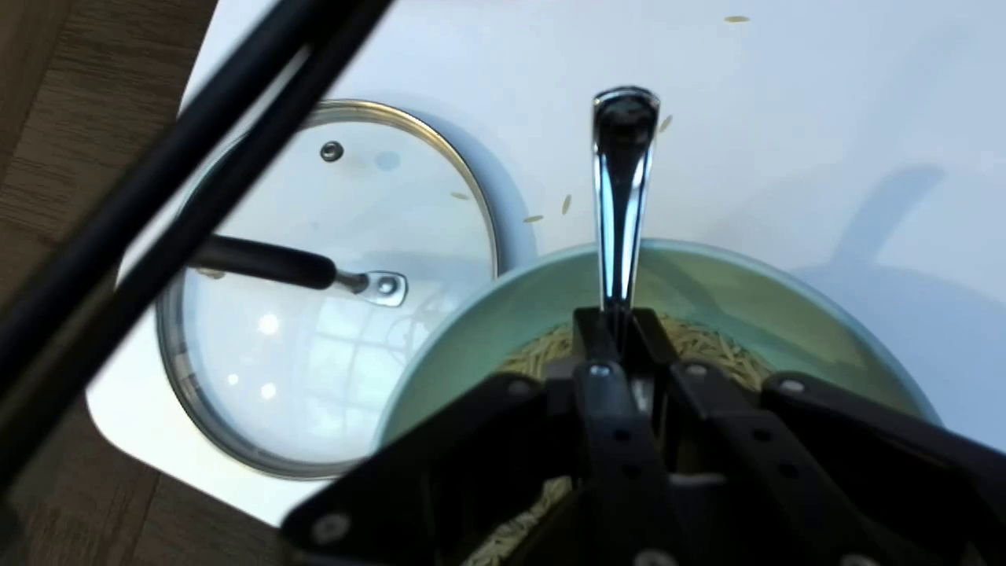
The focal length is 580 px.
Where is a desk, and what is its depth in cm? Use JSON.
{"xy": [787, 126], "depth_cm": 22.7}
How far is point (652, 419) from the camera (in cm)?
13.7
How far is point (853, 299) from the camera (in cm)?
21.2
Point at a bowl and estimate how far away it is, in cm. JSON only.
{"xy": [809, 330], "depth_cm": 17.5}
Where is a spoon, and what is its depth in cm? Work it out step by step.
Pixel: (618, 196)
Edge pixels: (626, 86), (626, 303)
Apparent size = 303 - 86 = 217 px
Actual size: about 5.9 cm
Distance = focal length * actual size / apparent size = 580 * 5.9 / 217 = 15.8 cm
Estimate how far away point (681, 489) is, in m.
0.093
